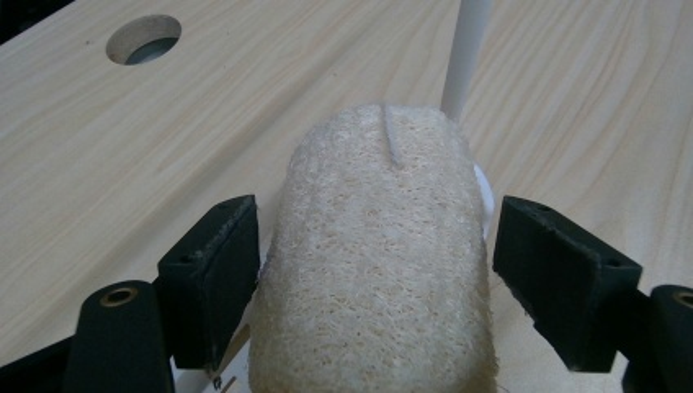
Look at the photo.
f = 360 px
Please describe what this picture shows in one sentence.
A cream-coloured, rough-textured loofah sponge is positioned between two black gripper fingers above a pale wooden surface that has a round hole in it.

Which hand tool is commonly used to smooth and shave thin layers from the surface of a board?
A hand plane

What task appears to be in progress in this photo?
Grasping or holding a loofah sponge

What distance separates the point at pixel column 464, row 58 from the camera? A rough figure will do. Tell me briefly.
About 101mm from the camera.

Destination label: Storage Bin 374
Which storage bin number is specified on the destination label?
374

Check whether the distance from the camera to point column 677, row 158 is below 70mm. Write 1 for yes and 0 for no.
0

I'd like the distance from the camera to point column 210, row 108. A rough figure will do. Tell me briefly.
Close to 196mm.

